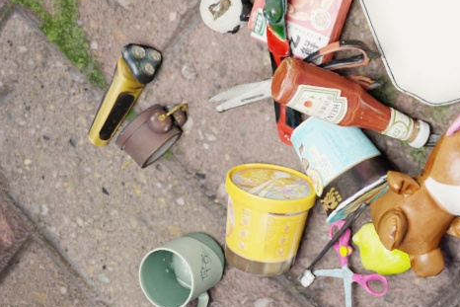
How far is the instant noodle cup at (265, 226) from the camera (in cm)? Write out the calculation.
Endpoints: (269, 164), (269, 276)
True span ≈ 14.6 cm
Span in the image = 276 - 164 = 112 px
Focal length ≈ 910 px
Distance = focal length · true span / span in the image = 910 · 14.6 / 112 = 118.6 cm
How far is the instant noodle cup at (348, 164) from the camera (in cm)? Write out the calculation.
Endpoints: (305, 120), (348, 218)
True span ≈ 13.5 cm
Span in the image = √((348 - 305)² + (218 - 120)²) = 107 px
Distance = focal length · true span / span in the image = 910 · 13.5 / 107 = 114.8 cm
